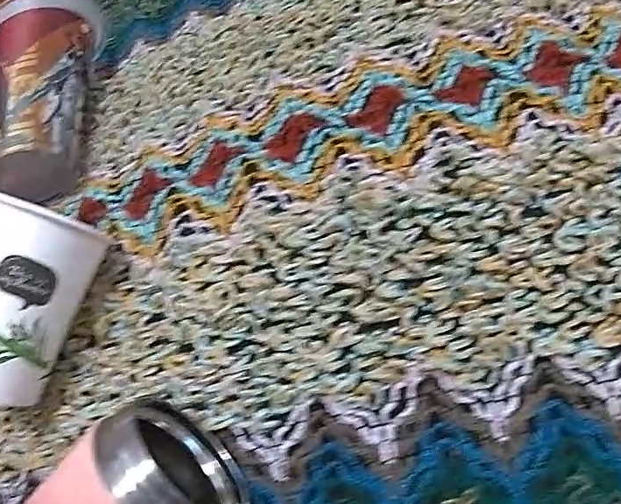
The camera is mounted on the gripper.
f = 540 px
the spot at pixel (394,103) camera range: 23.1 cm.
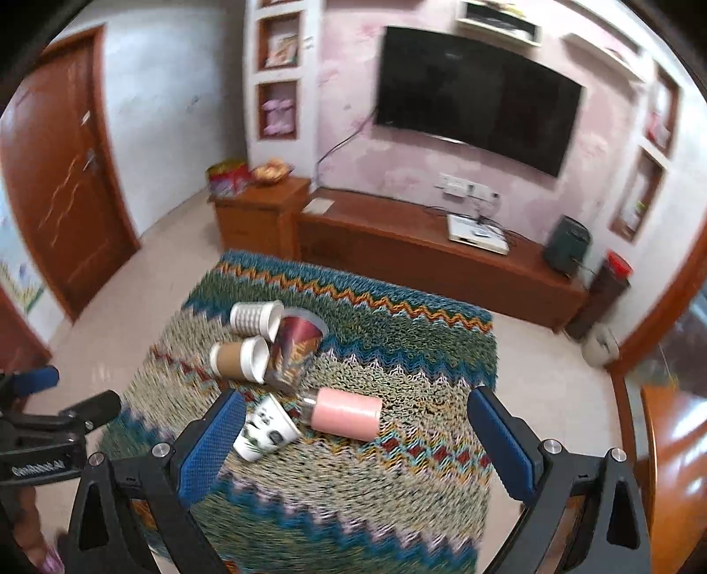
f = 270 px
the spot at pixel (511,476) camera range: 6.9 cm.
